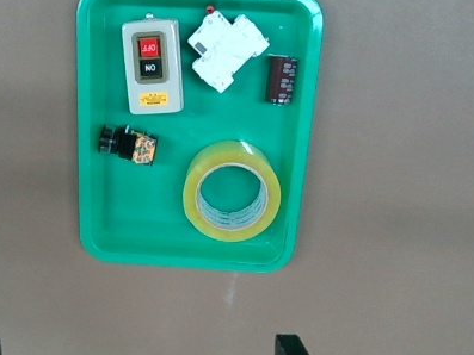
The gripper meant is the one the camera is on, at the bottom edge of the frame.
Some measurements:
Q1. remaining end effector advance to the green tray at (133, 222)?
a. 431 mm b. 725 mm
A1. a.

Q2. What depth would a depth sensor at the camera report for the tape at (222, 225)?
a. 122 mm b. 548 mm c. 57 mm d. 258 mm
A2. b.

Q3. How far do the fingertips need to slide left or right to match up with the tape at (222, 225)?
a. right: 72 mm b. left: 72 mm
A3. a.

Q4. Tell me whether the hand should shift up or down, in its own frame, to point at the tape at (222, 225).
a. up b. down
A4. b.

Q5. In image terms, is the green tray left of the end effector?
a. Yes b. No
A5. a.

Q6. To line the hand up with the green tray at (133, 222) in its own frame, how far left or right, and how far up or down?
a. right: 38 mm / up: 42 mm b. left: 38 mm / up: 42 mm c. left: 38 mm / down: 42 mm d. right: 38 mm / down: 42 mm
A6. c.

